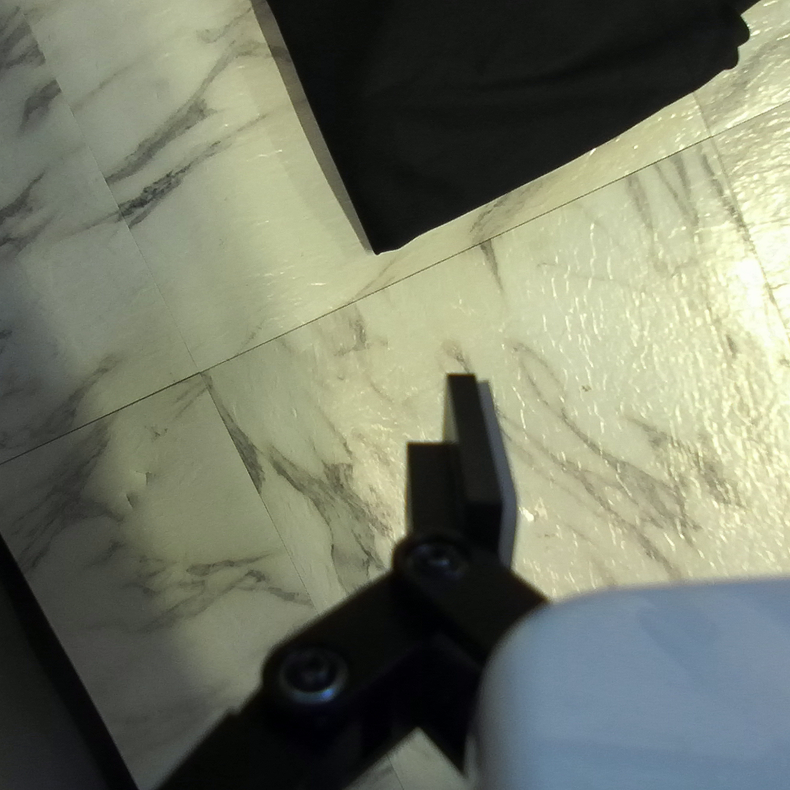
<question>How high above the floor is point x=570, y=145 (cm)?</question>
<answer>Its height is 2.1 cm.</answer>
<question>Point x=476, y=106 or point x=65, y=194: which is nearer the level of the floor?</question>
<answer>It's point x=65, y=194.</answer>
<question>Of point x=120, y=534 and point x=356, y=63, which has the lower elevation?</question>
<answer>It's point x=120, y=534.</answer>
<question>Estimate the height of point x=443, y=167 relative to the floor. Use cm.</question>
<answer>Its height is 2.4 cm.</answer>
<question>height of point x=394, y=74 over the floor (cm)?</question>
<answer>It's 2.9 cm up.</answer>
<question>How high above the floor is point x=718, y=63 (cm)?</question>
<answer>It's 1.5 cm up.</answer>
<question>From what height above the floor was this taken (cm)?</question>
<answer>It's 45.0 cm up.</answer>
